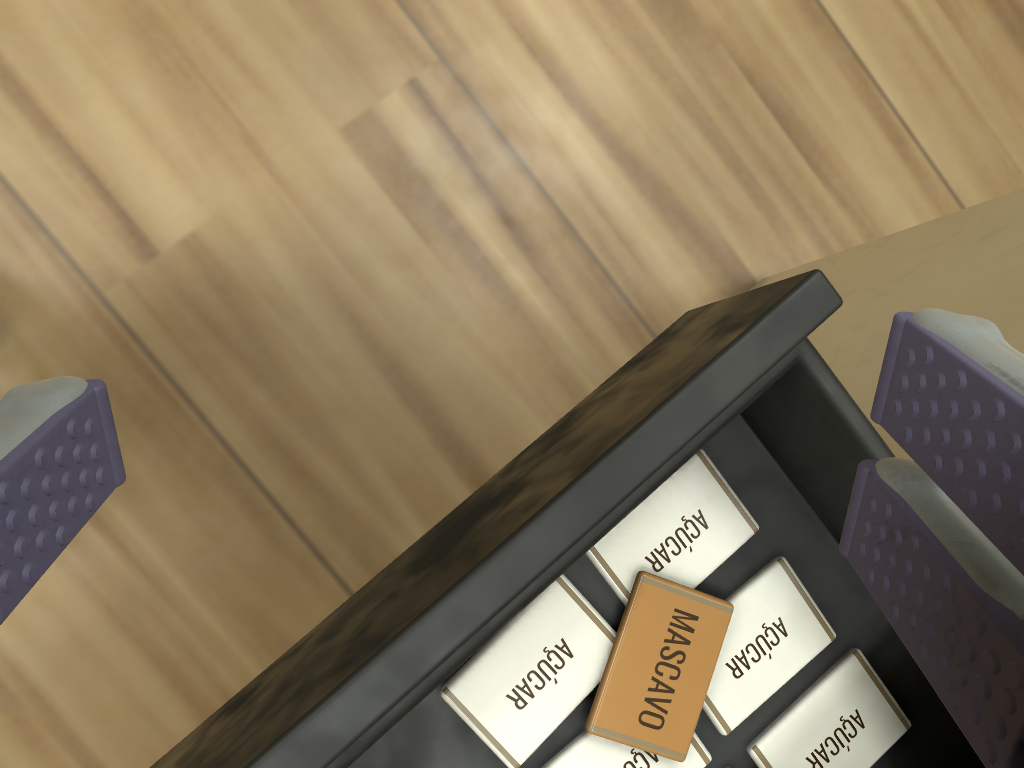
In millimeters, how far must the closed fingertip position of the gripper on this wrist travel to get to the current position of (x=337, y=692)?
108

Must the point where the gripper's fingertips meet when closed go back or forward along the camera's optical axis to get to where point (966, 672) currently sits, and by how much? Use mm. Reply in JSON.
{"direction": "back", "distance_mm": 27}

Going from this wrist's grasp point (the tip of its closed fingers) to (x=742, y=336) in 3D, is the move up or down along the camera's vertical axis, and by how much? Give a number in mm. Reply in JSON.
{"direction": "up", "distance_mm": 22}

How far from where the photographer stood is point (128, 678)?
1020mm

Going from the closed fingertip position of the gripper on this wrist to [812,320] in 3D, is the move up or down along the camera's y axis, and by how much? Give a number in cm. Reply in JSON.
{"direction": "up", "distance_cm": 2.7}

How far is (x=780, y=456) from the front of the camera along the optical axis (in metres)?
0.31

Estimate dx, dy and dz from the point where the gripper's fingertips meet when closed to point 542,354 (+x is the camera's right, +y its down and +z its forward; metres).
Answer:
(0.047, -0.051, 1.031)

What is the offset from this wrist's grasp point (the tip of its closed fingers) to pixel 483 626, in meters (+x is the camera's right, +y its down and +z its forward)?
(-0.005, 0.056, 0.081)

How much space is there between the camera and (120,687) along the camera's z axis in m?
1.02

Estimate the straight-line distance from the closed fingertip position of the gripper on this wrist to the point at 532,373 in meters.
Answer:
1.03

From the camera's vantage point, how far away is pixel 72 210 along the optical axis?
3.393 ft

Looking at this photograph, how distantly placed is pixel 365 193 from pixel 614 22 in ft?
1.53

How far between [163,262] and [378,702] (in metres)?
0.98

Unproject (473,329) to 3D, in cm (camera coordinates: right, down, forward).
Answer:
(-5.5, -7.8, 114.1)

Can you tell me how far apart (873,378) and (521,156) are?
68.8 cm

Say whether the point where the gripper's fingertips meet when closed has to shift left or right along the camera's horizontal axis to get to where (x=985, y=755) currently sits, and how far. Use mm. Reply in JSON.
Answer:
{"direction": "right", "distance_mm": 61}

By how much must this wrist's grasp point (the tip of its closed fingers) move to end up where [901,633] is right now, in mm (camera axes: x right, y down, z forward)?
(61, 29, -11)

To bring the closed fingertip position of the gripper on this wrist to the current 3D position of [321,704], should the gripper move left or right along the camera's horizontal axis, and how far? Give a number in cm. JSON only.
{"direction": "left", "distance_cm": 4.5}

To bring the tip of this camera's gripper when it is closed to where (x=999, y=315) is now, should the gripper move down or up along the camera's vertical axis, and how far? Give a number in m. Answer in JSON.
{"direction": "up", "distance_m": 0.057}

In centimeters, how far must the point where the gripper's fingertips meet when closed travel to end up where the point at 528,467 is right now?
14.4
